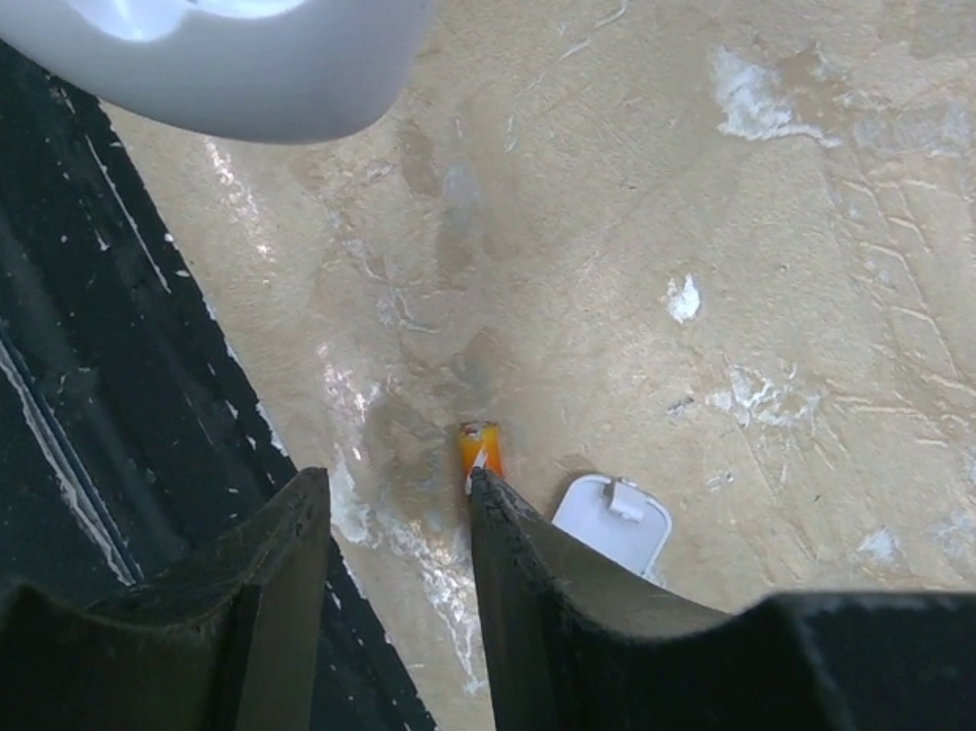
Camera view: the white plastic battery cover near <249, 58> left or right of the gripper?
To reach the white plastic battery cover near <249, 58>, the hand has to go left.

